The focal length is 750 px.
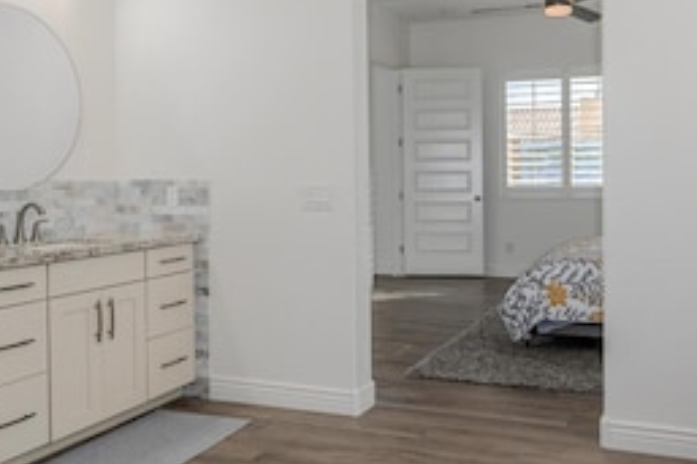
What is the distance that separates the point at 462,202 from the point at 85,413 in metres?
5.39

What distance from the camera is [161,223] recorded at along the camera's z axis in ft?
13.5

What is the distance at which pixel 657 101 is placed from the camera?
9.85 ft

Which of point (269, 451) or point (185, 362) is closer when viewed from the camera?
point (269, 451)

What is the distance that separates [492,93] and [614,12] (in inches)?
202

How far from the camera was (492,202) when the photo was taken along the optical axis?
8.13m

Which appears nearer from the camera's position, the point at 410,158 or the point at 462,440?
the point at 462,440

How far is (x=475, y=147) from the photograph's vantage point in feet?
26.2

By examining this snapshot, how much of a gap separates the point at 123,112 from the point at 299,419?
1908 millimetres

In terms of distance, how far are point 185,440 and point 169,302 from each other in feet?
2.29

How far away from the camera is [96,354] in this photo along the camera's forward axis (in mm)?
3393

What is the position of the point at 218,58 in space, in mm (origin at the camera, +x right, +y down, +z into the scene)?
(-666, -911, 3912)

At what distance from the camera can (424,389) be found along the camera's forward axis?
413cm

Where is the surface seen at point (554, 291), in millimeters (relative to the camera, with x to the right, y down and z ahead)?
(1287, 358, 4632)

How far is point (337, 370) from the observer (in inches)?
148

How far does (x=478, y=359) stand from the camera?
15.3ft

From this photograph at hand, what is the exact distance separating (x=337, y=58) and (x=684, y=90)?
1596mm

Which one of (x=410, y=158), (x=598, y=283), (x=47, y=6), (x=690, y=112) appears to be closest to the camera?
(x=690, y=112)

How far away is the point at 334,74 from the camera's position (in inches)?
144

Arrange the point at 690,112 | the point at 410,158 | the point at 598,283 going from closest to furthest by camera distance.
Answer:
the point at 690,112 < the point at 598,283 < the point at 410,158

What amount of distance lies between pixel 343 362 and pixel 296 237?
65 cm

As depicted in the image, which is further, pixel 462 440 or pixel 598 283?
pixel 598 283

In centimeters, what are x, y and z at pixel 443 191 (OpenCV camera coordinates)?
(105, -46, 812)
